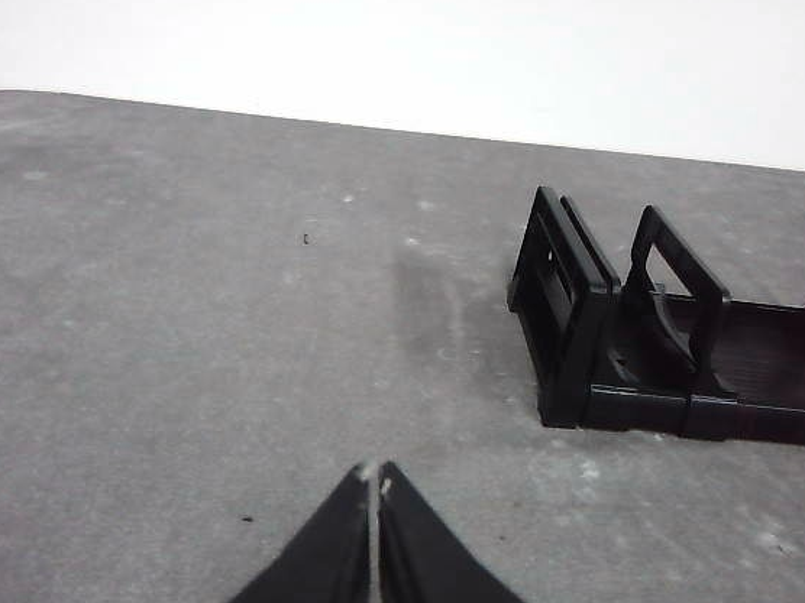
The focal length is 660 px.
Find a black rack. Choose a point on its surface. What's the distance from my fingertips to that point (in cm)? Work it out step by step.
Where the fingertips would meet: at (379, 484), depth ≈ 12.3 cm
Black rack: at (708, 366), depth ≈ 31.9 cm
Ahead = object depth − fingertip depth = 31.9 − 12.3 = 19.6 cm
Right of the fingertips ≈ 16.0 cm
Down from the fingertips ≈ -1.1 cm
Straight-line distance = √(ahead² + right² + down²) = √(19.6² + 16.0² + (-1.1)²) = 25.3 cm
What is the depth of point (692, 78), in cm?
68.9
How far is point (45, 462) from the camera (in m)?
0.27
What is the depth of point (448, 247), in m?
0.48
